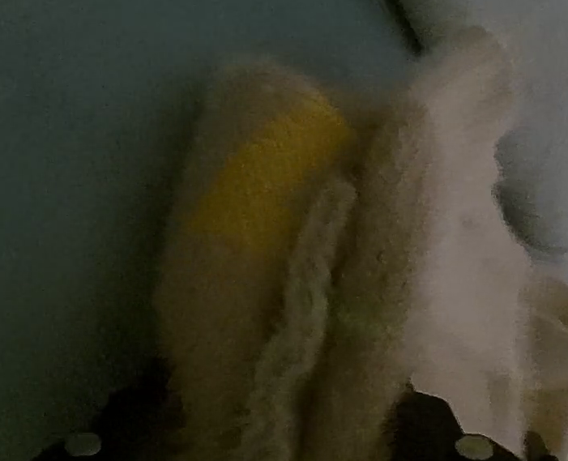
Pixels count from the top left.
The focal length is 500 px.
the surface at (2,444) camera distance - 0.110 m
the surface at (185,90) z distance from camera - 0.154 m
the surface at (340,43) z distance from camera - 0.223 m
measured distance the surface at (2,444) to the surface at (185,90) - 0.121 m
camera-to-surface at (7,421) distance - 0.112 m
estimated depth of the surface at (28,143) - 0.116 m
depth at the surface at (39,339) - 0.120 m
